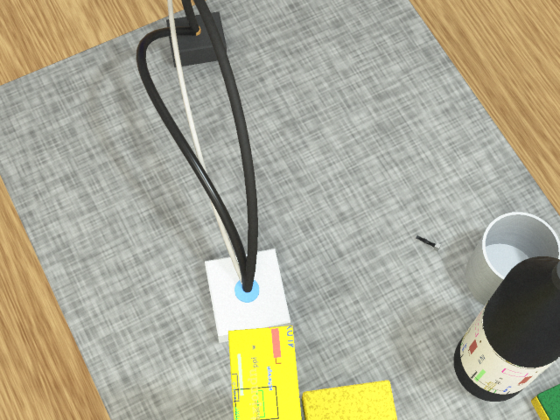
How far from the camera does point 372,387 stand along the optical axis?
1035mm

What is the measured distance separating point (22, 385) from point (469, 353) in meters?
1.161

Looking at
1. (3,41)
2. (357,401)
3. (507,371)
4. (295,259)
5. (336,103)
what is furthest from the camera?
(3,41)

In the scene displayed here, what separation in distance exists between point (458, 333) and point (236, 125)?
0.370 meters

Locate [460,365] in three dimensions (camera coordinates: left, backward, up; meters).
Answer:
(-0.202, -1.047, -0.174)

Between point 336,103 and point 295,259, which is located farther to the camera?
point 336,103

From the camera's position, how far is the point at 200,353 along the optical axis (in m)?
1.079

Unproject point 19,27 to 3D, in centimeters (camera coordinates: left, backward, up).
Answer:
(62.1, -223.4, 43.5)

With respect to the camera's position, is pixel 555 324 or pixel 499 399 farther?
pixel 499 399

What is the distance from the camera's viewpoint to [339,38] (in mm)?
1256

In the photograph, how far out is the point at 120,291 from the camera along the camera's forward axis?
43.56 inches

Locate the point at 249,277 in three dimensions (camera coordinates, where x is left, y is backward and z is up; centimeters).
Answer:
(3.4, -105.0, -7.6)

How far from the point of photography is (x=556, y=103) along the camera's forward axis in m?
2.178

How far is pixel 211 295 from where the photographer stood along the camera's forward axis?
107.5 centimetres

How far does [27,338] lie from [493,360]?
4.050ft

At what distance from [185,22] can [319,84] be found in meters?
0.192

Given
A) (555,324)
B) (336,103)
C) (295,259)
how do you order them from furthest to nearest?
(336,103), (295,259), (555,324)

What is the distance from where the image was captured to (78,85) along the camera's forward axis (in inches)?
47.99

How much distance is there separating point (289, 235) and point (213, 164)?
136 millimetres

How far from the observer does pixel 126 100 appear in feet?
3.975

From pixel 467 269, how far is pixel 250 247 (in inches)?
10.78

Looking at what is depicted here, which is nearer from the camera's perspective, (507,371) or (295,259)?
(507,371)

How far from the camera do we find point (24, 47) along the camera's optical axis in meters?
2.211
